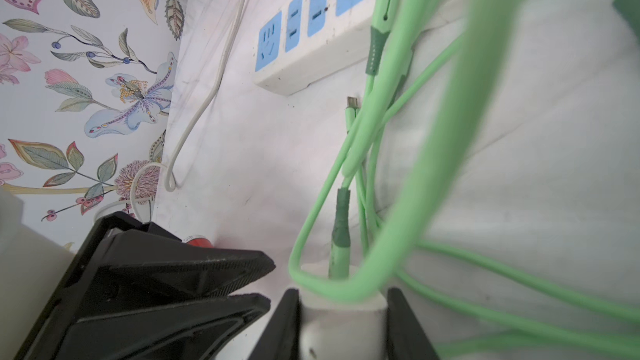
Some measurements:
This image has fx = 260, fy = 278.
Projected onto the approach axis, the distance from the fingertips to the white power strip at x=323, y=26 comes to 0.095 meters.
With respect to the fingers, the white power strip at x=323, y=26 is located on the left.
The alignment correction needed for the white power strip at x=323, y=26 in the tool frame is 0.011 meters left and 0.085 meters up.
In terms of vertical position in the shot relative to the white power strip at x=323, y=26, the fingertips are further down.
